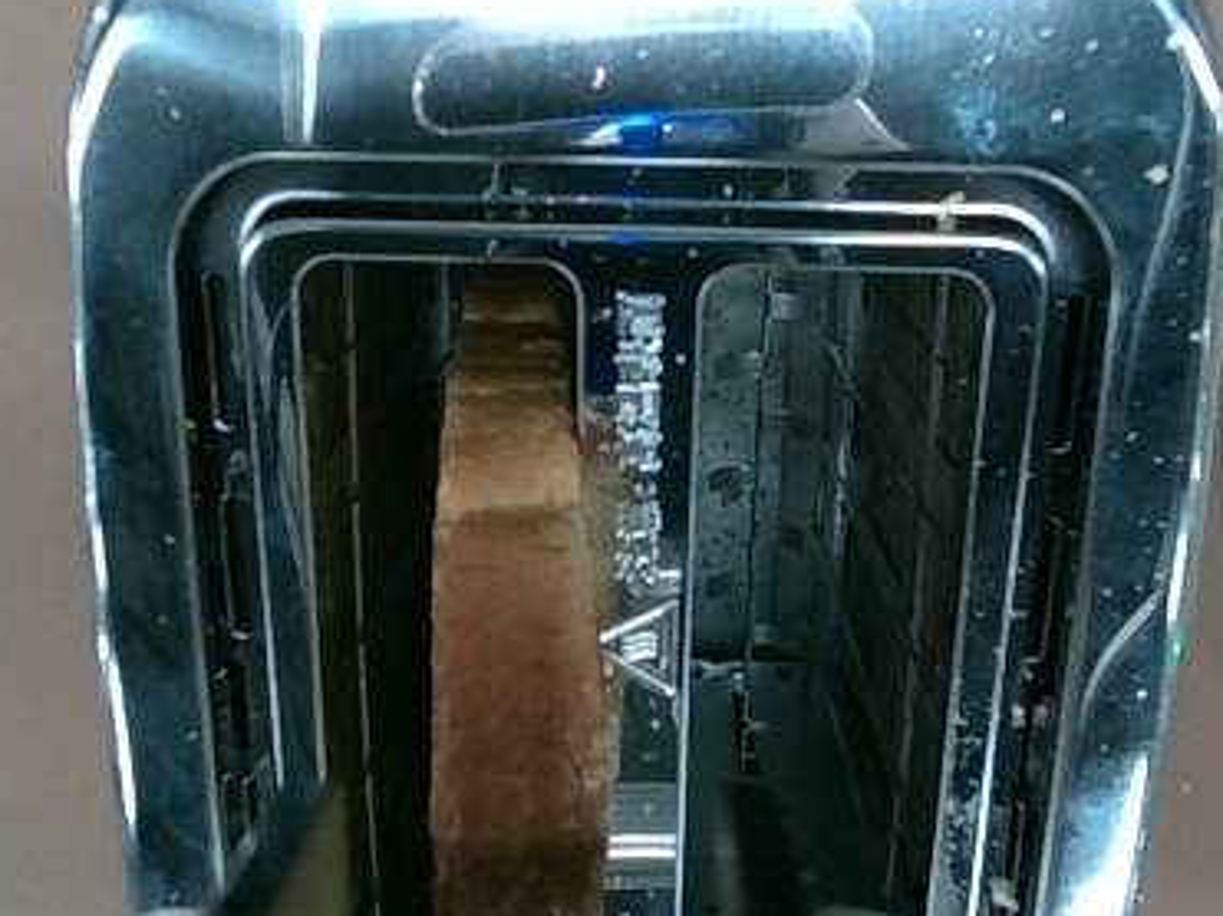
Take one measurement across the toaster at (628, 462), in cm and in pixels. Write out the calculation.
True span ~ 14.9 cm
Edge pixels: (87, 462), (1204, 462)
Apparent span = 1204 - 87 = 1117 px
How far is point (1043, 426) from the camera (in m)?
0.165
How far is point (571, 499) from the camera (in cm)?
15.0
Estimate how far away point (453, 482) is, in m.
0.153
